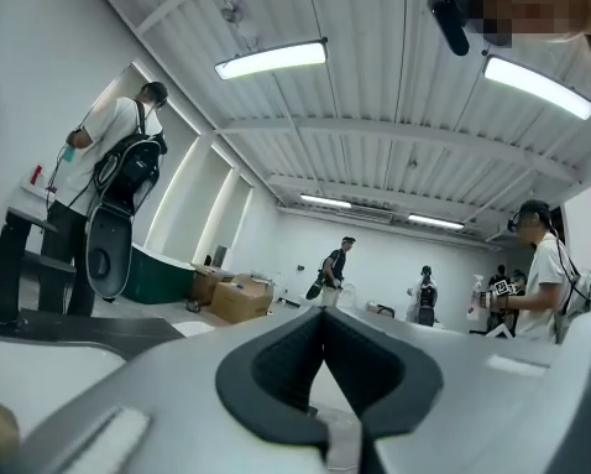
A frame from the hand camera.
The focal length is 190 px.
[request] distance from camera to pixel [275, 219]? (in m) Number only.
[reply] 5.184
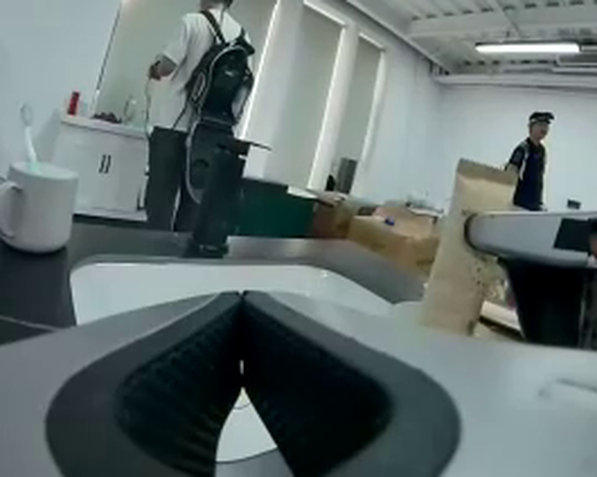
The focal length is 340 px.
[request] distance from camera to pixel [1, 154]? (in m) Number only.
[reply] 1.826
